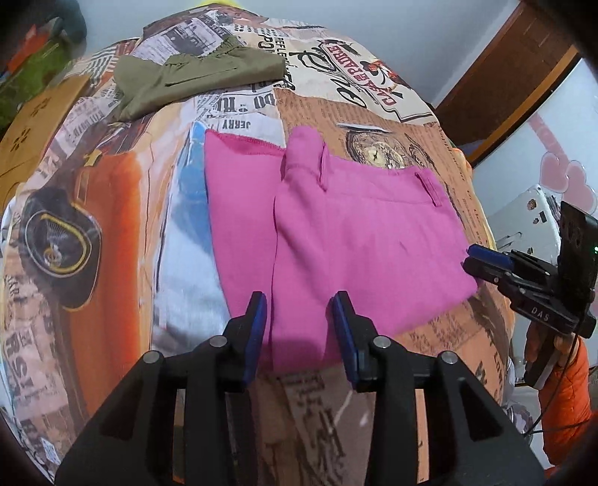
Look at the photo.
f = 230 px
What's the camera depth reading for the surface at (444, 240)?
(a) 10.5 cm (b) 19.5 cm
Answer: b
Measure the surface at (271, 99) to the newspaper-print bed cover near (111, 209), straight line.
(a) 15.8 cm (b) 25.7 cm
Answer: b
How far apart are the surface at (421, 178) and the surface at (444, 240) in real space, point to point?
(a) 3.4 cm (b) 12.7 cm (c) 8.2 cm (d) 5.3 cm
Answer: c
